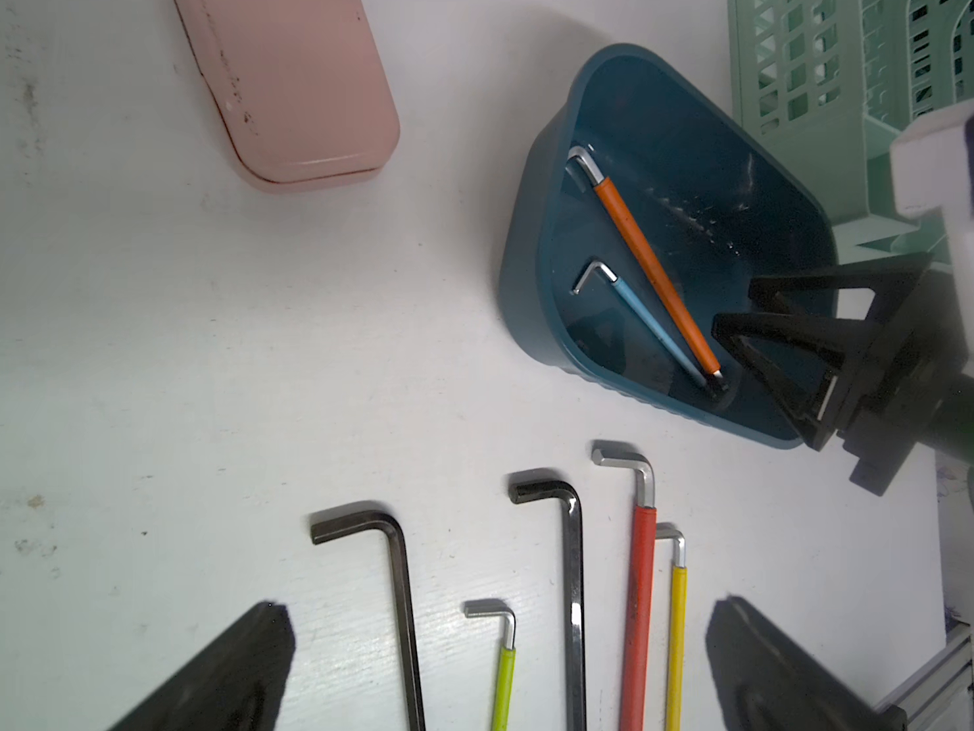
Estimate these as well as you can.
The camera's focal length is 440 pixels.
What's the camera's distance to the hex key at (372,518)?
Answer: 21.4 cm
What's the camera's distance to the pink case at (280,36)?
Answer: 18.1 cm
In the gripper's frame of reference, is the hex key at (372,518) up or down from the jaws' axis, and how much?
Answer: down by 6.8 cm
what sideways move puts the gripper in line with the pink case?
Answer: left by 9.1 cm
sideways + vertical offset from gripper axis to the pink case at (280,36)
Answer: left by 9.1 cm, then up by 12.0 cm
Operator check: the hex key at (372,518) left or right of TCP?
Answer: left
